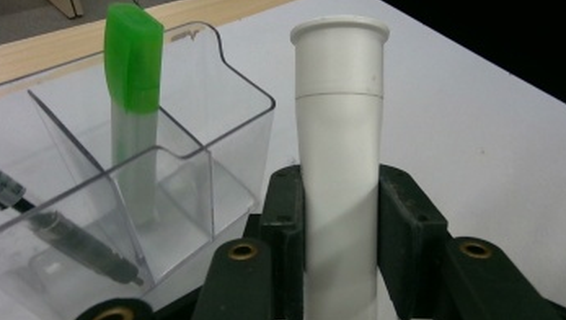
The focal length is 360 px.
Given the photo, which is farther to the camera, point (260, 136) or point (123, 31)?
point (260, 136)

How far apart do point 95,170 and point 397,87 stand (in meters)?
0.294

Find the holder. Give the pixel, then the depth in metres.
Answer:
[207,128], 0.219 metres

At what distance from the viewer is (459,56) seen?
40.8 cm

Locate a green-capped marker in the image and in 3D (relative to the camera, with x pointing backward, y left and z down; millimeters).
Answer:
(132, 97), at (-156, 63, -27)

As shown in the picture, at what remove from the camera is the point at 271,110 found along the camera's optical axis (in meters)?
0.171

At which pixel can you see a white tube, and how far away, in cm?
(340, 177), 7.6 cm

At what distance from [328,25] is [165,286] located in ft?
0.556

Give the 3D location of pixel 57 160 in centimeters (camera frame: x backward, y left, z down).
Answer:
(-17.4, 10.5, 0.1)

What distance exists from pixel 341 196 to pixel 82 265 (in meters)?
0.116

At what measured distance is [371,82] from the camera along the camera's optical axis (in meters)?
0.079

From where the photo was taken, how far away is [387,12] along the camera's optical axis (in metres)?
0.453

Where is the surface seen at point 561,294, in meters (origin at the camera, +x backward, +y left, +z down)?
(-0.220, -0.187, 0.090)

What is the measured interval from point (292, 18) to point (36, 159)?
1.048 feet

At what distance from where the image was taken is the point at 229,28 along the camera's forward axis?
380mm

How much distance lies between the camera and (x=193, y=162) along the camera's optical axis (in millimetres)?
151

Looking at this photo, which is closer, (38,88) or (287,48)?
(38,88)

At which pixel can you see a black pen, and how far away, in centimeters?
(43,219), 11.2 centimeters

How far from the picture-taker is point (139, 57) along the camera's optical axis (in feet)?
0.474

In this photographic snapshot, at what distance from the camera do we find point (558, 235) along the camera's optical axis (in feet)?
0.828

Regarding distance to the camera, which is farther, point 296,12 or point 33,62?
point 296,12
